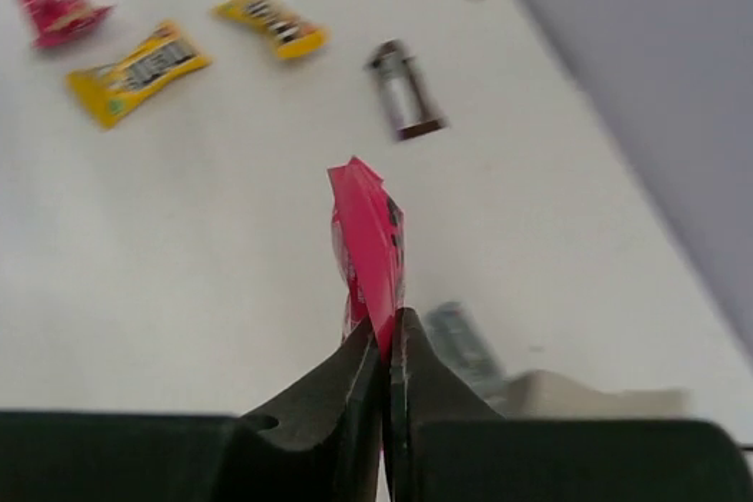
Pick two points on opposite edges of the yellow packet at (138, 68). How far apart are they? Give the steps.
Physical size: about 12.7 cm
Edge pixels: (84, 104), (187, 37)
Size in pixels = sqrt((187 - 84)^2 + (104 - 37)^2) = 123 px
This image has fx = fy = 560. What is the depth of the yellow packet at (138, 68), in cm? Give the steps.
Distance = focal length * physical size / size in pixels = 560 * 12.7 / 123 = 57.8 cm
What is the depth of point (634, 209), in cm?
64.7
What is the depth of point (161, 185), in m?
0.546
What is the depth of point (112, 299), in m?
0.494
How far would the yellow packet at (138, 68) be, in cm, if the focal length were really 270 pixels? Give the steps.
Distance = focal length * physical size / size in pixels = 270 * 12.7 / 123 = 27.9 cm
